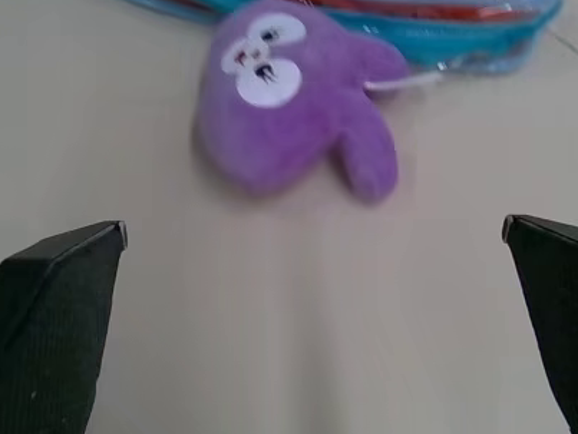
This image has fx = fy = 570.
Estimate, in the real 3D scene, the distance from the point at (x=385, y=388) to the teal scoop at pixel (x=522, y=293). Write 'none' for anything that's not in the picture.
none
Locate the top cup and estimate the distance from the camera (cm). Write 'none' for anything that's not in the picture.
none
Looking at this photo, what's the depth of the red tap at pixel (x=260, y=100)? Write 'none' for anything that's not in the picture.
none
